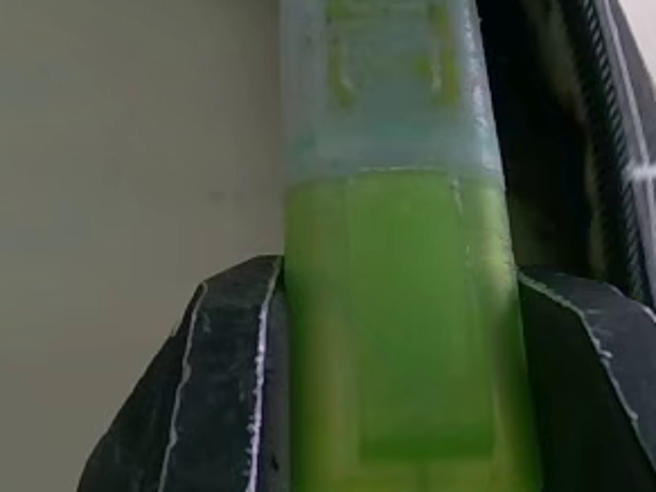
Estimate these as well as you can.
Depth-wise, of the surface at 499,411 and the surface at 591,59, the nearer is the surface at 499,411.
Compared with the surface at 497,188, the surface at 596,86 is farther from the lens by 0.027 metres.
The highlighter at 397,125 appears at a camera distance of 0.099 metres.
